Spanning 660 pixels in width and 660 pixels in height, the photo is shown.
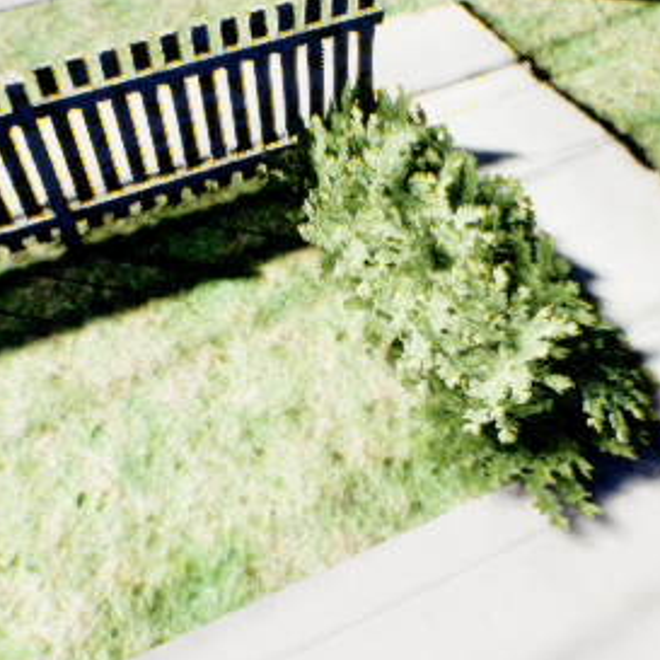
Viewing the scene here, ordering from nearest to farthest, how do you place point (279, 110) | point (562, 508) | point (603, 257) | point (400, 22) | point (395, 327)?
1. point (562, 508)
2. point (395, 327)
3. point (603, 257)
4. point (279, 110)
5. point (400, 22)

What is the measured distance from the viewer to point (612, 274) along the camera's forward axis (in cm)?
509

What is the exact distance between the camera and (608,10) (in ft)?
23.9

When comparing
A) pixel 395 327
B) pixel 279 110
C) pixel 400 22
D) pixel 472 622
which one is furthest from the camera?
pixel 400 22

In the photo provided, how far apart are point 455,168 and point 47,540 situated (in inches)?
125

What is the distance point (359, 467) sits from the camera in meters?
4.29

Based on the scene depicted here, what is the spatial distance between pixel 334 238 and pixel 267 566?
2.16m

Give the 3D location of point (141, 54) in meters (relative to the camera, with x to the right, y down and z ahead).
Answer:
(-1.16, -1.67, 4.86)

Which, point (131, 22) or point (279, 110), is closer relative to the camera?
point (279, 110)

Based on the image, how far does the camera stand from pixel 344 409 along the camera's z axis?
14.9ft

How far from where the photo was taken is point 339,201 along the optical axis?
4.86 metres

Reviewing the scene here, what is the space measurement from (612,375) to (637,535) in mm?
841

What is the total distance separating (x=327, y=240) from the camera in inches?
198

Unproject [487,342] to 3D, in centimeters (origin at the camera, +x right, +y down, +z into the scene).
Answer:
(86, 8, 426)

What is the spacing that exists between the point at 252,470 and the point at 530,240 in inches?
87.0

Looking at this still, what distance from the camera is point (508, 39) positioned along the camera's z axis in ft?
23.0

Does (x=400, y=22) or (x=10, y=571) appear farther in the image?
(x=400, y=22)

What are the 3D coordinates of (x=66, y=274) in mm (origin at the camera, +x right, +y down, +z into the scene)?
(-1821, -363, 5362)

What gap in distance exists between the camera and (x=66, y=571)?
12.9 feet

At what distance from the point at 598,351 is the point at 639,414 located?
41cm

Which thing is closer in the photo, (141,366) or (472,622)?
(472,622)

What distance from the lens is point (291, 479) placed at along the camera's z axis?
425 centimetres

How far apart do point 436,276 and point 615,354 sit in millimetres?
1110
